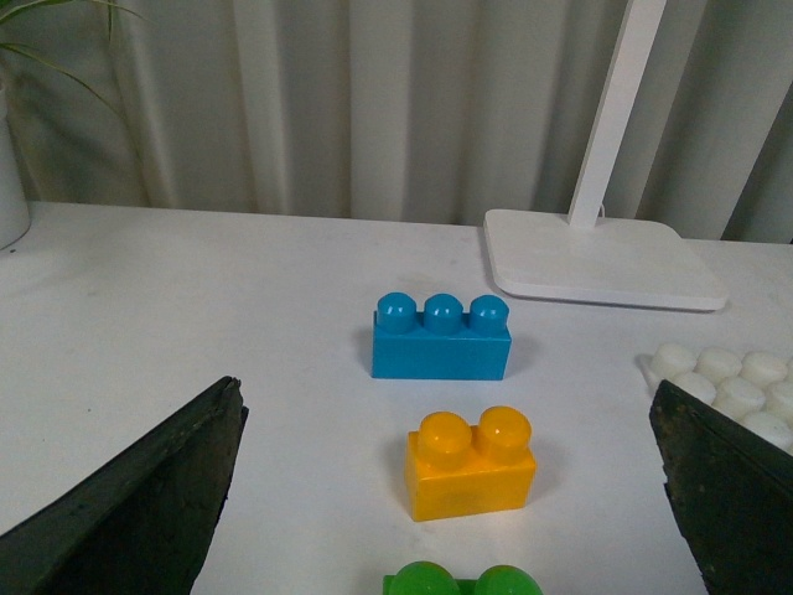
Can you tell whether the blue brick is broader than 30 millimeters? yes
